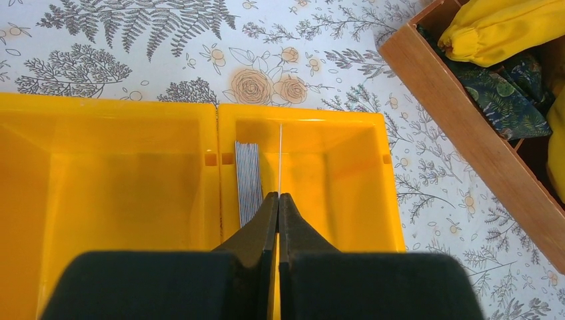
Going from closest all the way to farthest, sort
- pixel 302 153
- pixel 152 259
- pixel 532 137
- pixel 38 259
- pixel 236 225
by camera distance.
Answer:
pixel 152 259, pixel 236 225, pixel 38 259, pixel 302 153, pixel 532 137

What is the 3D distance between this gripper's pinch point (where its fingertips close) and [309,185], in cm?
11.1

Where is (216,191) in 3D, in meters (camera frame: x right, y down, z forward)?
(-0.038, 0.016, 0.160)

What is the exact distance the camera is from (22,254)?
6.82 inches

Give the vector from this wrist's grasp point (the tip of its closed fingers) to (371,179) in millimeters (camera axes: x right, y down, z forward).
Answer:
(65, -7, 55)

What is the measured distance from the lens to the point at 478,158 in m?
0.319

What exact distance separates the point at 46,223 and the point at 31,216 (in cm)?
1.4

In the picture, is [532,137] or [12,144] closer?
[12,144]

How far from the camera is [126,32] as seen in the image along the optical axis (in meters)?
0.244

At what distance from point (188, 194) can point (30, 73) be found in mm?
149

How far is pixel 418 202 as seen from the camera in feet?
0.977

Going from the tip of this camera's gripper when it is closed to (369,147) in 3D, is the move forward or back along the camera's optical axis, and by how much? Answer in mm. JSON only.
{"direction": "forward", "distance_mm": 57}

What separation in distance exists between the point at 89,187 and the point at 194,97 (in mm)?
107

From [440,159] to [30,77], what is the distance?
0.387 meters

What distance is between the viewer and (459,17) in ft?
0.969

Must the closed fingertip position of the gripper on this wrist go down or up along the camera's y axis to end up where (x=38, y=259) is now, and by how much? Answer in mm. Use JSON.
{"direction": "down", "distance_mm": 44}

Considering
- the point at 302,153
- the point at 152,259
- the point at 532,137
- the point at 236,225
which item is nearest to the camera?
the point at 152,259

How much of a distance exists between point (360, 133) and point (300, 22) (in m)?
0.161

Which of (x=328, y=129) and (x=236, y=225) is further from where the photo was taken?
(x=328, y=129)

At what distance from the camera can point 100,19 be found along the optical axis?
0.239 m

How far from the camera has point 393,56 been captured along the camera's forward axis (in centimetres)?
31.7

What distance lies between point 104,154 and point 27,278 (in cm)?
9.0

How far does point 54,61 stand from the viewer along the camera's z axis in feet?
0.726

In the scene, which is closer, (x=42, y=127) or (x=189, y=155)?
(x=42, y=127)

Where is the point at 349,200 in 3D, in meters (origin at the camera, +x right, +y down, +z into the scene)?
(0.053, 0.030, 0.232)

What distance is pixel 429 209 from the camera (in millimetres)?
300

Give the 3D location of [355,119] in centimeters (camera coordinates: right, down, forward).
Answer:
(5.0, -3.0, 19.9)
